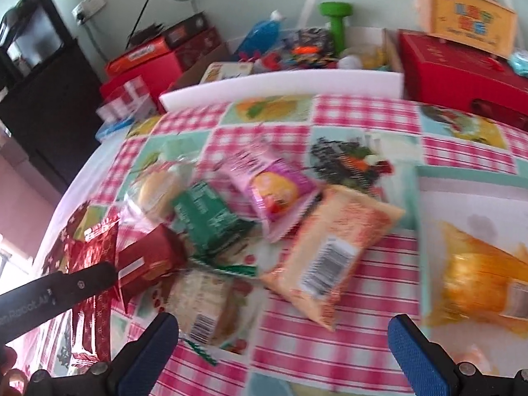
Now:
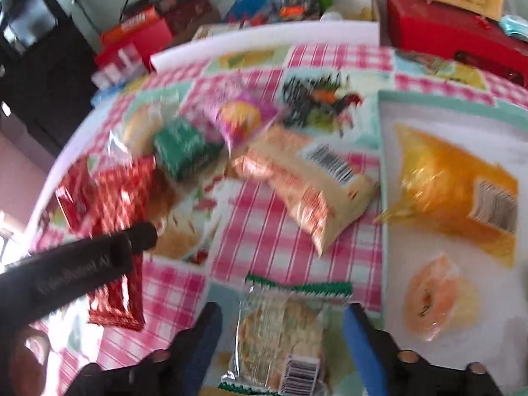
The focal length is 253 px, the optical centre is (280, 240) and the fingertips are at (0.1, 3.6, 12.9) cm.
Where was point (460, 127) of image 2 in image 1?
[486, 196]
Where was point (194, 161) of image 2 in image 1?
[224, 238]
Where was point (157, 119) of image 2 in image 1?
[176, 180]
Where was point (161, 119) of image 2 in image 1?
[180, 180]
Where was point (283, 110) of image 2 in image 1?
[318, 183]
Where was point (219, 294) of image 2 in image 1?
[263, 385]
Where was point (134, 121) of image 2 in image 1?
[151, 179]
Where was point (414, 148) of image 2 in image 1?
[458, 250]
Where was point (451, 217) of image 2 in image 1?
[485, 314]
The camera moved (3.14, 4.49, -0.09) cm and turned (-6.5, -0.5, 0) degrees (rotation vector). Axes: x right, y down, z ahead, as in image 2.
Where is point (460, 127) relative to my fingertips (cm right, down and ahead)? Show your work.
Same point in image 1: (486, 196)
Lens distortion: too large to triangulate
Depth ≈ 17.6 cm
Right of the camera ≈ 17.0 cm
Down from the camera ≈ -10.8 cm
From the fingertips = (right, down, depth) - fingertips = (17.0, -10.8, 17.6) - (0.1, 3.6, 12.9) = (16.9, -14.4, 4.7) cm
Is that point where the fingertips would close? no
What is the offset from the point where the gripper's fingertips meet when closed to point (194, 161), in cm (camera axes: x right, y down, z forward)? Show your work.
Same point in image 1: (224, 238)
Lens distortion: too large to triangulate
Depth ≈ 20.4 cm
Right of the camera ≈ -7.5 cm
Down from the camera ≈ -7.0 cm
From the fingertips = (right, down, depth) - fingertips = (-7.5, -7.0, 20.4) - (0.1, 3.6, 12.9) = (-7.6, -10.6, 7.5) cm
Is that point where the fingertips would close? no
